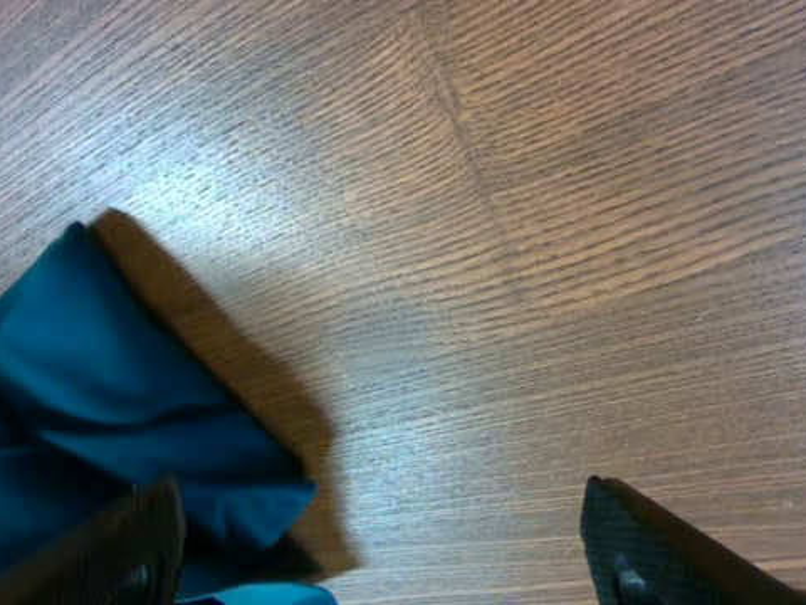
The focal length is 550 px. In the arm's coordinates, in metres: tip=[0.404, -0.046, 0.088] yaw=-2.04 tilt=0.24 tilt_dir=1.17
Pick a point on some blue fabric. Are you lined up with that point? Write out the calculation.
Blue fabric: pixel (66, 405)
Spot straight below the gripper: (466, 282)
Offset right in the image ~ -0.156 m
Offset up in the image ~ -0.061 m
Image right, in the arm's axes = (cos(yaw), sin(yaw)) = (cos(-2.04), sin(-2.04)) = (-0.452, -0.892)
Image up, in the arm's axes = (-sin(yaw), cos(yaw)) = (0.892, -0.452)
Move = offset right * image right + offset up * image up = -0.156 * (-0.452, -0.892) + (-0.061) * (0.892, -0.452) = (0.016, 0.167) m
Target = tip + move = (0.404, -0.046) + (0.016, 0.167) = (0.420, 0.121) m
Length of the move = sqrt(0.016**2 + 0.167**2) = 0.168 m
Lined up (within 0.02 m)? 0.168 >= 0.02, so no
